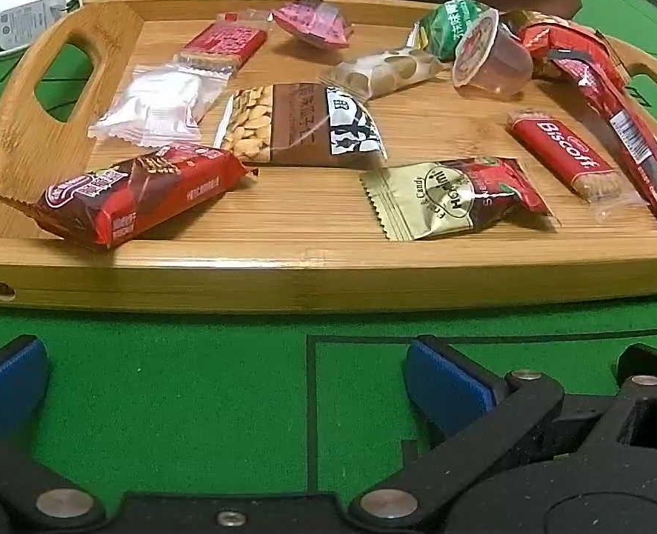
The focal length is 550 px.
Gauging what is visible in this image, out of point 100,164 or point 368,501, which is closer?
point 368,501

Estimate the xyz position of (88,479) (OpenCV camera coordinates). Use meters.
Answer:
(-0.059, 0.057, 0.126)

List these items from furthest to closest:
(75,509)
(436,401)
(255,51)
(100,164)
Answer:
(255,51)
(100,164)
(436,401)
(75,509)

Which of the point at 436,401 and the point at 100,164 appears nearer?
the point at 436,401

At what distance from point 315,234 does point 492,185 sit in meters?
0.069

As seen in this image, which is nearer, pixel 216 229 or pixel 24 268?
pixel 24 268

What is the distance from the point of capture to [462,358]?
0.424 ft

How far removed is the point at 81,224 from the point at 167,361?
4.8 cm

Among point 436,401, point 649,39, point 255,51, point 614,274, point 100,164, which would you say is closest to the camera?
point 436,401

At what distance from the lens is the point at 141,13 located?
1.046 feet

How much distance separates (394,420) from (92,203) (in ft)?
0.342

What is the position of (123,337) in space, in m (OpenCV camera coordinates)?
(-0.062, 0.023, 0.161)

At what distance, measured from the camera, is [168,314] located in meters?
0.170

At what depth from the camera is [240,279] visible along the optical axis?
0.155 metres

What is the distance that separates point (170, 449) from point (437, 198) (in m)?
0.125

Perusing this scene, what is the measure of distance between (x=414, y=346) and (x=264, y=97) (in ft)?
0.446

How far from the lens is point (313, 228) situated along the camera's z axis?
0.193 meters

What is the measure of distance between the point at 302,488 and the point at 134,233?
0.085 meters

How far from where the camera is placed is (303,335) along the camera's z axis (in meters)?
0.171

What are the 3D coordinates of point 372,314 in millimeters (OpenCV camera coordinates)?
(15, 15, 180)

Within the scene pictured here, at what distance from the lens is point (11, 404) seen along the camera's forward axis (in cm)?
11.2

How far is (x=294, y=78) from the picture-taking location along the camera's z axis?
10.90 inches

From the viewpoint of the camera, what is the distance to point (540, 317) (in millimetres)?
187
